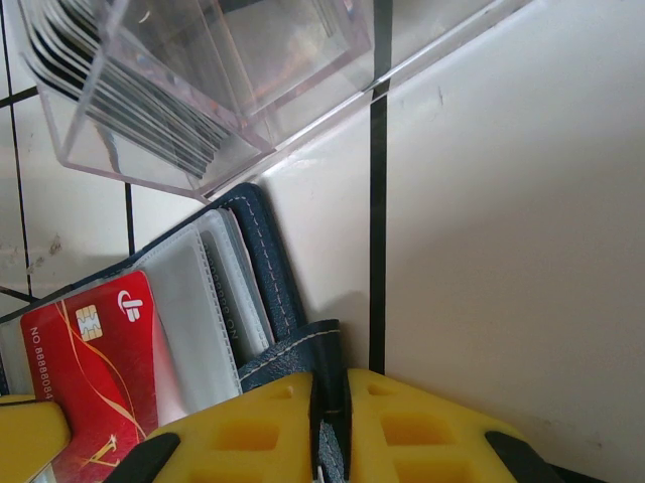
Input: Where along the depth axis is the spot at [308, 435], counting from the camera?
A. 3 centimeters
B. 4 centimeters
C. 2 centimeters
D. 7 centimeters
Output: D
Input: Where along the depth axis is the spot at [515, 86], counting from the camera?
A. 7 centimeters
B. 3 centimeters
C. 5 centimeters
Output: A
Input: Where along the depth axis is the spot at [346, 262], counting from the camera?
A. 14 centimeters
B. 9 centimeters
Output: B
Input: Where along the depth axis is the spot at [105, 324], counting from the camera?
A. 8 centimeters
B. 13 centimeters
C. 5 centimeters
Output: B
